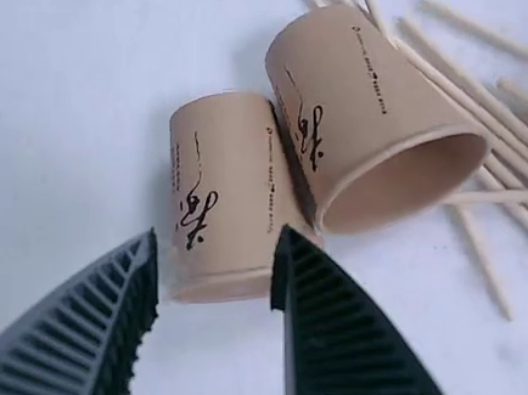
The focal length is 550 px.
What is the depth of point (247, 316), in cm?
27.3
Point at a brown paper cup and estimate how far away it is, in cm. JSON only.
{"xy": [381, 145], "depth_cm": 19.0}
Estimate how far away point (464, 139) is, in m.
0.222
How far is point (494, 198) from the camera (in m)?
0.246
